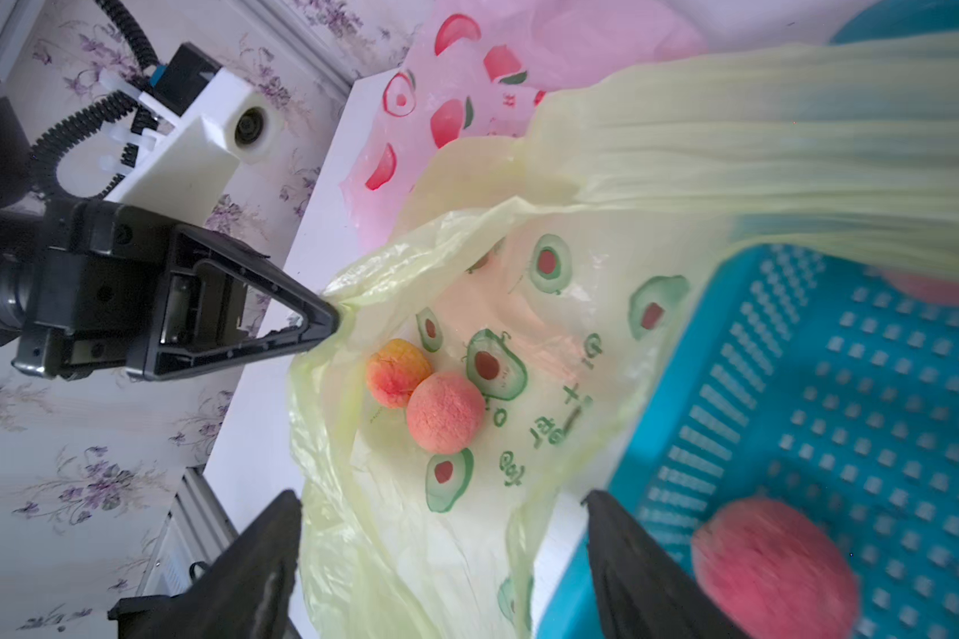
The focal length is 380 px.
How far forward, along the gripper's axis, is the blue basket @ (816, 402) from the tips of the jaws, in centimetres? 11.3 centimetres
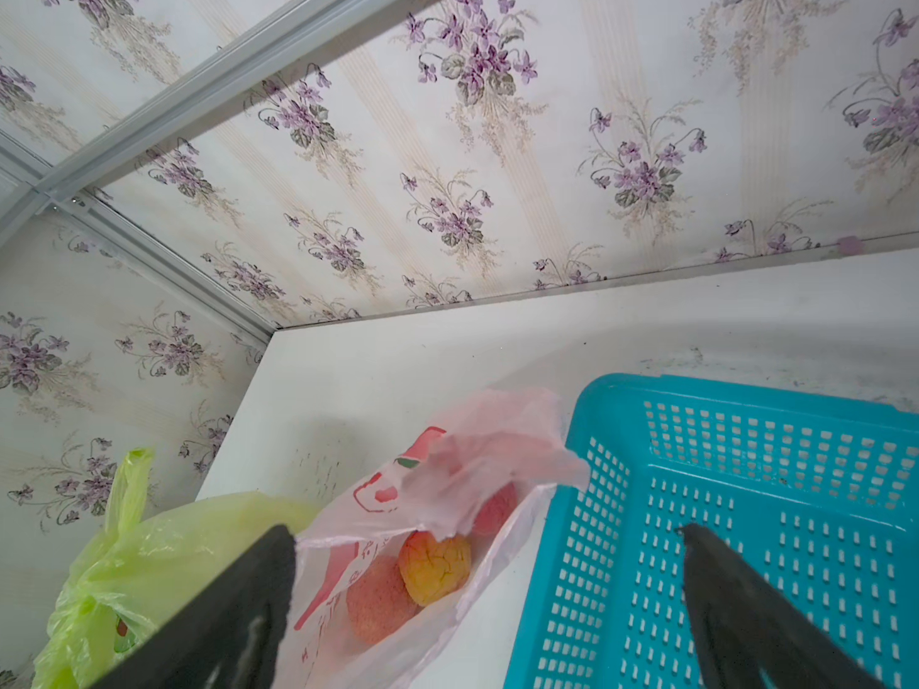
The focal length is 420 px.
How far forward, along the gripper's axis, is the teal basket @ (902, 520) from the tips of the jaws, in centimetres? 15.3 centimetres
